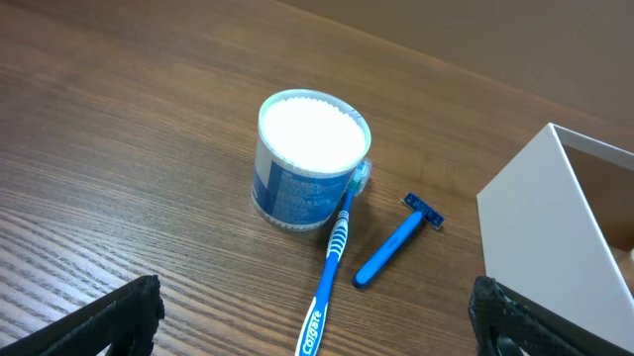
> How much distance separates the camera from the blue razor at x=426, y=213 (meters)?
0.299 meters
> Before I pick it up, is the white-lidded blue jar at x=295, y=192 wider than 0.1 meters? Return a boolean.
False
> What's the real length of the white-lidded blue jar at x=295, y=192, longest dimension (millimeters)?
110 millimeters
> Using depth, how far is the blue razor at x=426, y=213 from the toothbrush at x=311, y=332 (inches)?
6.1 inches
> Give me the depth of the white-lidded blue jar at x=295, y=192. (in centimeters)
22.4 centimeters
